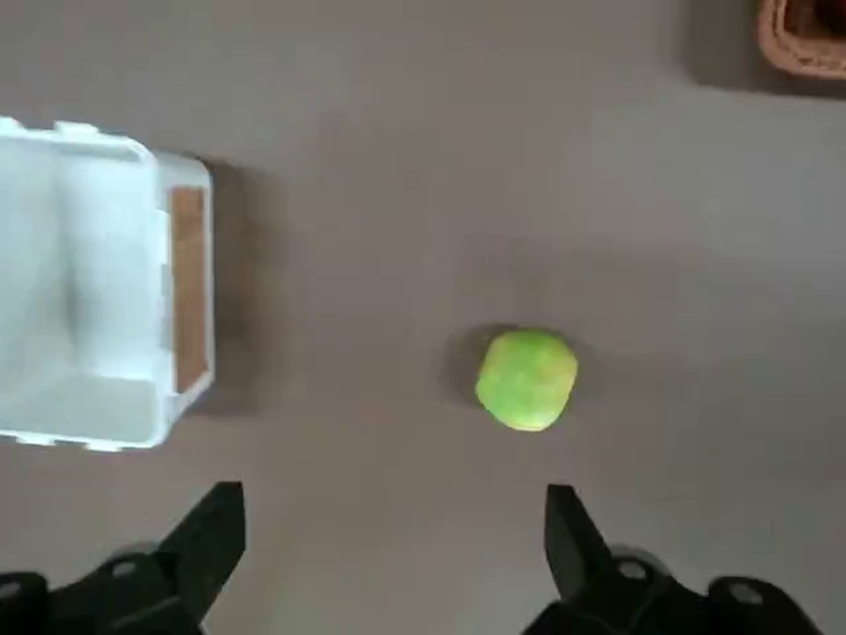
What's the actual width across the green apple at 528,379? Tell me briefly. Looks like 7.3 cm.
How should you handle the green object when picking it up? Close the gripper gently around its sides, since it is rounded and could roll or get bruised.
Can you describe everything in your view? A yellow-green, rounded object that looks like an apple or similar fruit rests on a plain greyish-brown surface. To the left is an open white plastic box with a brown panel on its side, and part of a brownish-orange container shows in the top right corner. The black fingers of my gripper reach in from the bottom edge, spread apart and holding nothing.
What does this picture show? It shows an open black gripper above a plain surface with a rounded green fruit-like object, a white plastic box and part of a brownish-orange container.
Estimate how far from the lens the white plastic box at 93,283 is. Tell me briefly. Its depth is about 45.1 cm.
